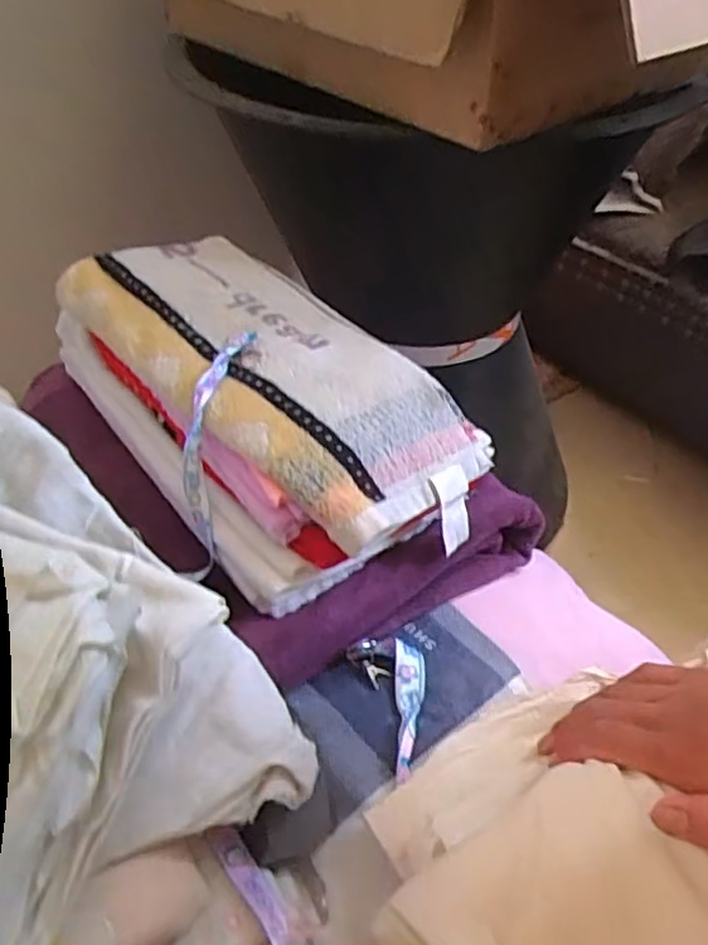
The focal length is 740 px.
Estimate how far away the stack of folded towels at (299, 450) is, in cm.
56.3
